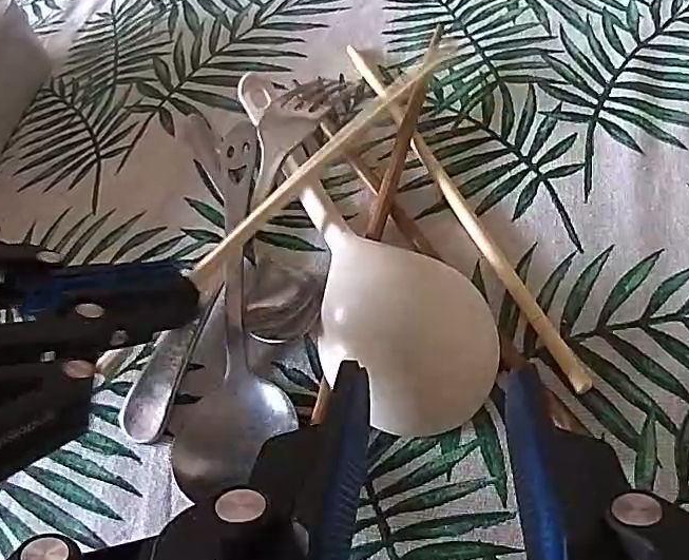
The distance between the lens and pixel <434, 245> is 22 cm.
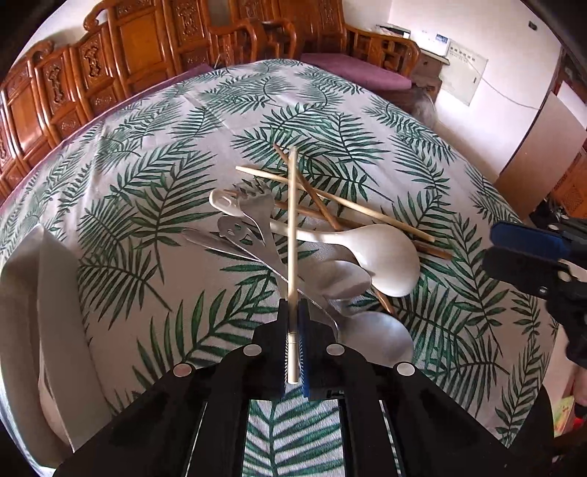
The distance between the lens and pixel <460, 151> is 116 cm.
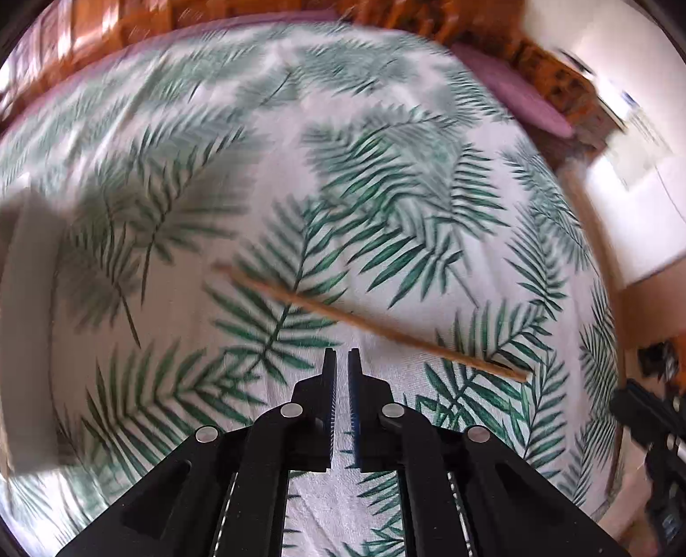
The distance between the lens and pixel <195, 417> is 11 cm.
